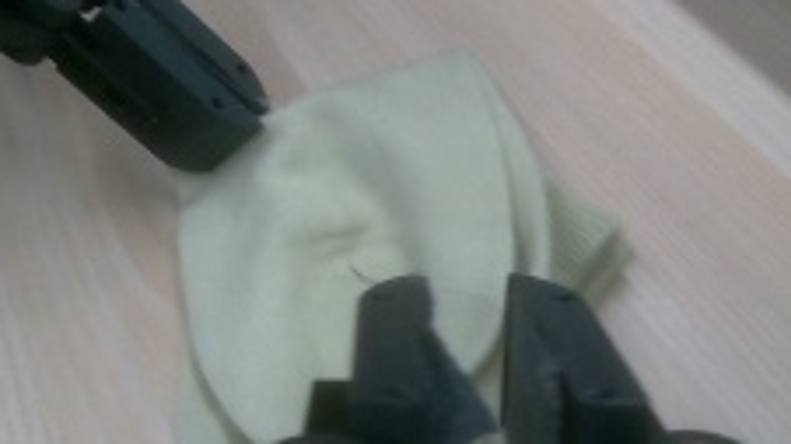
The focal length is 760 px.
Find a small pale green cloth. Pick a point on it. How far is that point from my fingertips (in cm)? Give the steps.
Where the fingertips would meet: at (454, 331), depth ≈ 11.2 cm
Small pale green cloth: at (386, 187), depth ≈ 16.3 cm
Ahead = object depth − fingertip depth = 16.3 − 11.2 = 5.1 cm
Right of the fingertips ≈ -1.0 cm
Down from the fingertips ≈ -2.8 cm
Straight-line distance = √(ahead² + right² + down²) = √(5.1² + (-1.0)² + (-2.8)²) = 5.9 cm
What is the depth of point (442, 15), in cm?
21.8
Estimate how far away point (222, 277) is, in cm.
16.5
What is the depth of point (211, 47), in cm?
17.3
